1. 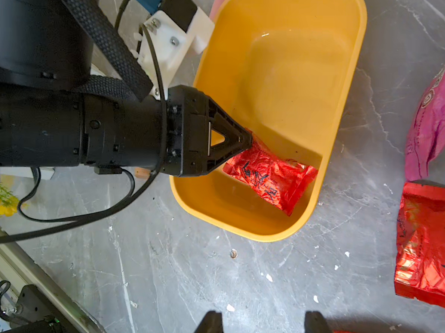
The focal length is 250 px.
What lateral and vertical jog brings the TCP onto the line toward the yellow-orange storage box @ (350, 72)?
3in to the right, 3in up

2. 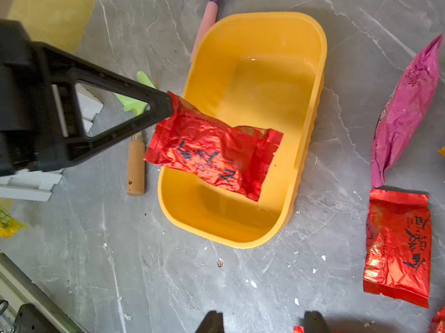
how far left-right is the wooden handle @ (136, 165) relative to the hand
7in to the left

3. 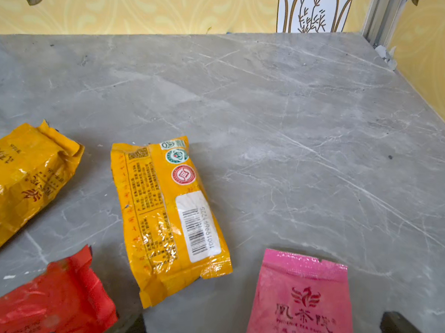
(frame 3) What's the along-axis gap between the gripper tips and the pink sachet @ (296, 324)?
Roughly 1in

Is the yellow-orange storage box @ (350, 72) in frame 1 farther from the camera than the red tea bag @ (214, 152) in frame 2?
Yes

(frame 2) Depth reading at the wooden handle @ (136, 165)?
Roughly 15in

